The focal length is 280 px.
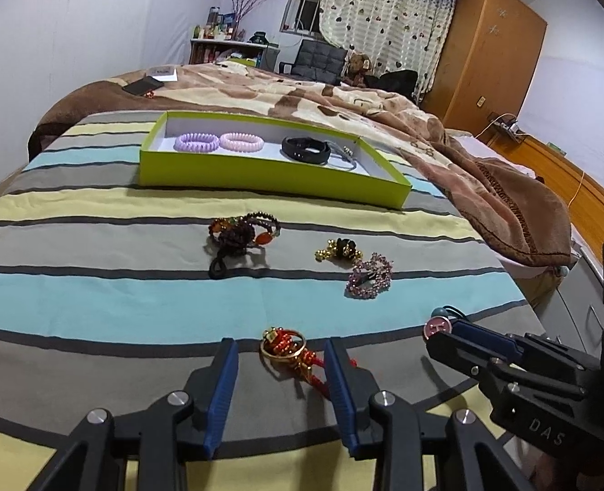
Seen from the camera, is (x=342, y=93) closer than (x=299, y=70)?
Yes

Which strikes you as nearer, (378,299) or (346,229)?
(378,299)

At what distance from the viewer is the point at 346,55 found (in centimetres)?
214.0

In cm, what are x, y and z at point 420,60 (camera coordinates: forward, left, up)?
(205.9, -114.9, 177.9)

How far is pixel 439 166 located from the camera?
0.827 meters

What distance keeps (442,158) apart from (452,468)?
3.633 ft

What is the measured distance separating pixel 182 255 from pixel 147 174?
9.6cm

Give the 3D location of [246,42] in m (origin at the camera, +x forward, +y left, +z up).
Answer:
(2.122, 0.476, 1.974)

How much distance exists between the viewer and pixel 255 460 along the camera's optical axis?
0.287 feet

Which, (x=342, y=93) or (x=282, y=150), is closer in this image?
(x=282, y=150)

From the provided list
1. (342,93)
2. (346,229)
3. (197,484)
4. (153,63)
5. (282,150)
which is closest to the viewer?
(197,484)

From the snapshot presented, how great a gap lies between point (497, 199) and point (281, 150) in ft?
2.591

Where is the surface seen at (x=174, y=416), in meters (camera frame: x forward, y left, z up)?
(0.061, 0.035, -0.047)

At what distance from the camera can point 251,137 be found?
0.341 m

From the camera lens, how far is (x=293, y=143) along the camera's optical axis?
348 millimetres

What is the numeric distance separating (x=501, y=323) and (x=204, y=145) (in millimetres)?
359

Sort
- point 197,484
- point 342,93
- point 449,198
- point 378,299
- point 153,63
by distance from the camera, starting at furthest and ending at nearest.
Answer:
point 153,63 → point 342,93 → point 449,198 → point 378,299 → point 197,484

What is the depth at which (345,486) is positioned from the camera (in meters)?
0.086

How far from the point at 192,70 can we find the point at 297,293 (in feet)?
3.942

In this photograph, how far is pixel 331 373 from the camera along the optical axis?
99 millimetres

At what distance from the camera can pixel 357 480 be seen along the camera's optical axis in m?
0.089

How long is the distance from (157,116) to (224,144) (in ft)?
0.575

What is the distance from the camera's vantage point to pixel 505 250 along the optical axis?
1.982 ft
